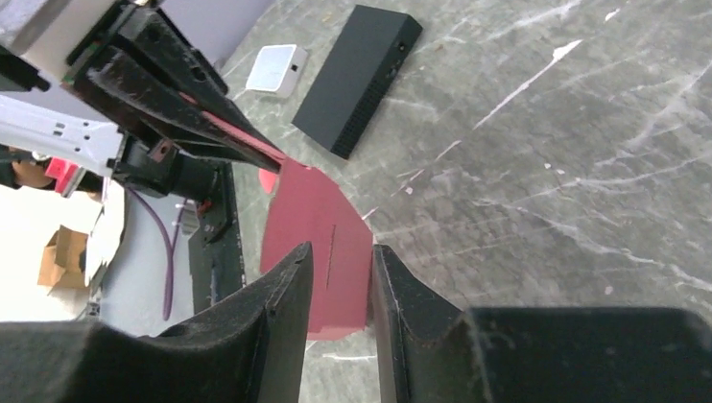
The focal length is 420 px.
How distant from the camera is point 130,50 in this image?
9.36 inches

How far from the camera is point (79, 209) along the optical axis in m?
3.02

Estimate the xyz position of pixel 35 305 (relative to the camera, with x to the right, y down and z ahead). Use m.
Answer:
(-1.918, 0.622, 2.477)

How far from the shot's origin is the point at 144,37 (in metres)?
0.23

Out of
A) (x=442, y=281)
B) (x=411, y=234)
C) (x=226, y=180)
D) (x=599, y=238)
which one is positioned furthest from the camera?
(x=226, y=180)

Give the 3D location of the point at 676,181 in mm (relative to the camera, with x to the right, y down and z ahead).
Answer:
(187, -11, 238)

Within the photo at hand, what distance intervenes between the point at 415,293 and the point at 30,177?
175.6cm

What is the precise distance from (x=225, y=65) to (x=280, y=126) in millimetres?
296

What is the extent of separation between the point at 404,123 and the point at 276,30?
0.38 m

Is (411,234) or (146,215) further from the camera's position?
(146,215)

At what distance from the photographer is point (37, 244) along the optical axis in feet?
8.87

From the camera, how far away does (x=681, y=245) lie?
0.747ft

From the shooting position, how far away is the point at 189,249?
2.134ft

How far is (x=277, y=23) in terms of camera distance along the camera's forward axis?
67.9cm

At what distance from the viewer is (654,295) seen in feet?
0.76

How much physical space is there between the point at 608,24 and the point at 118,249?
948 millimetres

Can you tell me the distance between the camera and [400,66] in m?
0.43

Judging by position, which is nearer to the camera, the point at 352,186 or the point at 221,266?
the point at 352,186

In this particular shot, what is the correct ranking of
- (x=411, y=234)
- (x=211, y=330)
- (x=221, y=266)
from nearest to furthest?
(x=211, y=330)
(x=411, y=234)
(x=221, y=266)

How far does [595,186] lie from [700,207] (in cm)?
5.6

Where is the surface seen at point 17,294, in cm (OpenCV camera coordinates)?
(-200.8, 54.9, 246.1)

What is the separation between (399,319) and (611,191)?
240 millimetres

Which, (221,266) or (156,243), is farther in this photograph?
(156,243)
